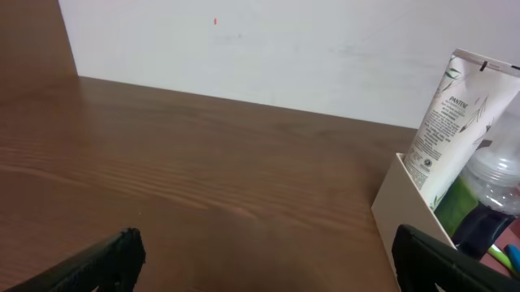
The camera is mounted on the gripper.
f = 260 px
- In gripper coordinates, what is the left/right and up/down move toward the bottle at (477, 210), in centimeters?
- You'd move 20.6 cm right and 9.2 cm down.
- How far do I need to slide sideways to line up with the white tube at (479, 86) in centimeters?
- Around 18.7 cm right.
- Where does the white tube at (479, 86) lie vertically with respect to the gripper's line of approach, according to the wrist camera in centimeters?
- Estimate: 2.0 cm up.
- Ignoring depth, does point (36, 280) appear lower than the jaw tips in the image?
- Yes.
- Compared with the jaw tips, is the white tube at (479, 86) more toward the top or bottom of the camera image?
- The white tube at (479, 86) is nearer the top of the camera image than the jaw tips.
